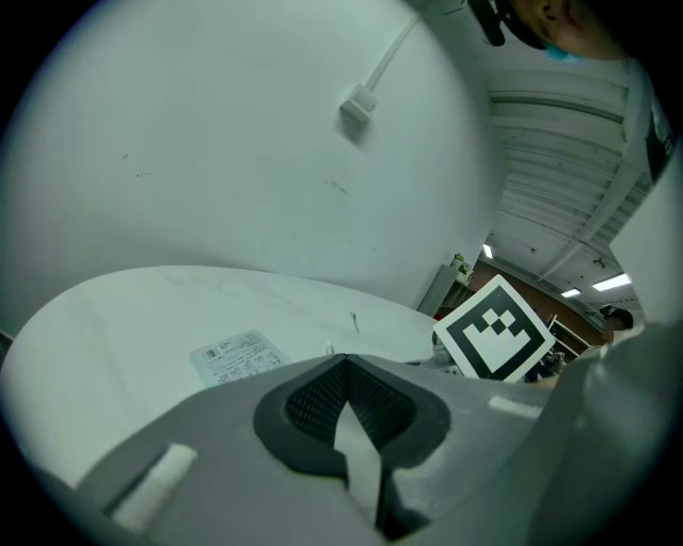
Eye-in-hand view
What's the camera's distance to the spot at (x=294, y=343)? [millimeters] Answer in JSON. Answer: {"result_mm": 254}
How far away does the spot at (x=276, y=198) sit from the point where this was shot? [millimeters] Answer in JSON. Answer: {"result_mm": 384}
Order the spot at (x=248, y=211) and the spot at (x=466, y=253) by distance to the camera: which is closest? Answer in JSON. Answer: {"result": "spot at (x=248, y=211)"}
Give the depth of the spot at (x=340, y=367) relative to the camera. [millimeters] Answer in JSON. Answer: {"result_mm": 97}
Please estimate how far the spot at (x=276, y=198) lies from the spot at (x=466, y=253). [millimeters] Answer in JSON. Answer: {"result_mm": 1546}
